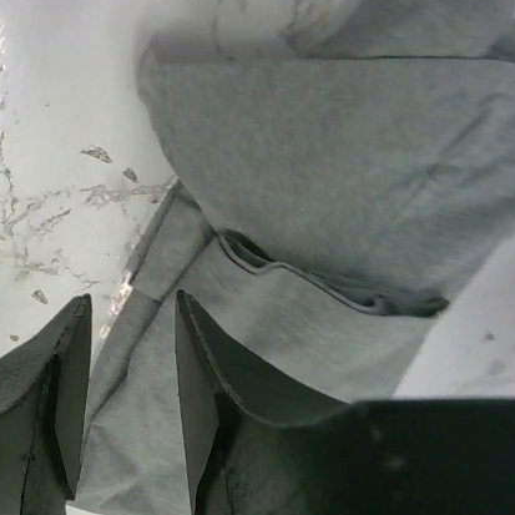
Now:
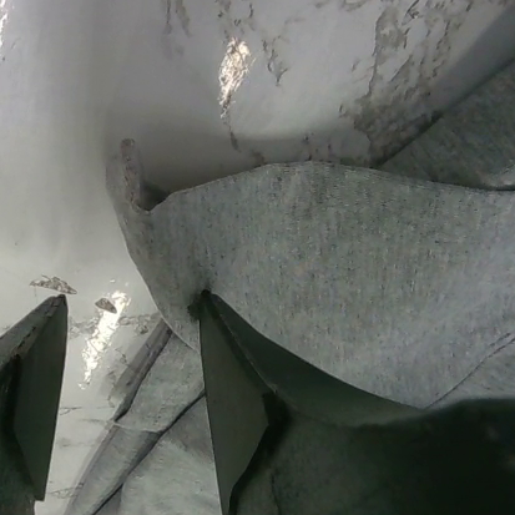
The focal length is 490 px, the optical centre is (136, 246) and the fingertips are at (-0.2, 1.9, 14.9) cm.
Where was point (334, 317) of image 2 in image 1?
[284, 175]
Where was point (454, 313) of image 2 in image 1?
[357, 174]
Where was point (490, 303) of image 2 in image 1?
[381, 175]
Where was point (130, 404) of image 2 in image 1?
[140, 266]
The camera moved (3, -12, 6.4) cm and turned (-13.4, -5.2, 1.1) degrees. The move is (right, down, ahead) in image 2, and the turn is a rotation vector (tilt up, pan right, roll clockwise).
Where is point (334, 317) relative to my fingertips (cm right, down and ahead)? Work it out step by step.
Same point in image 1: (284, 175)
Lens distortion: small
Corrected for the turn = (284, 175) rotated by (13.4, 5.2, -1.1) degrees = (343, 43)
Parallax in y = 43 - 317 = -274 px
Pixels from centre = 43 - 246 = -203 px
Depth = (focal length * move down - pixels from centre * move ahead) / parallax = (490 * (-12) - (-203) * 6.4) / (-274) = (-5880 - (-1299.2)) / (-274) = -4580.8 / (-274) = 16.7 cm
Right of the camera = (x - centre x) * depth / focal length = (334 - 136) * 16.7 / 490 = 6.7 cm
Down from the camera = (y - centre y) * depth / focal length = (317 - 246) * 16.7 / 490 = 2.4 cm
Offset = (right, down, depth) - fingertips = (6.7, 2.4, 16.7) - (-0.2, 1.9, 14.9) = (6.9, 0.5, 1.8) cm
If I closed now, would that point be between the fingertips? no
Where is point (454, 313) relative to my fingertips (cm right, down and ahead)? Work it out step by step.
Same point in image 1: (357, 174)
Lens distortion: small
Corrected for the turn = (357, 174) rotated by (13.4, 5.2, -1.1) degrees = (428, 38)
Parallax in y = 38 - 313 = -275 px
Pixels from centre = 38 - 246 = -208 px
Depth = (focal length * move down - pixels from centre * move ahead) / parallax = (490 * (-12) - (-208) * 6.4) / (-275) = (-5880 - (-1331.2)) / (-275) = -4548.8 / (-275) = 16.5 cm
Right of the camera = (x - centre x) * depth / focal length = (454 - 136) * 16.5 / 490 = 10.7 cm
Down from the camera = (y - centre y) * depth / focal length = (313 - 246) * 16.5 / 490 = 2.3 cm
Offset = (right, down, depth) - fingertips = (10.7, 2.3, 16.5) - (-0.2, 1.9, 14.9) = (10.9, 0.4, 1.6) cm
If I closed now, would that point be between the fingertips? no
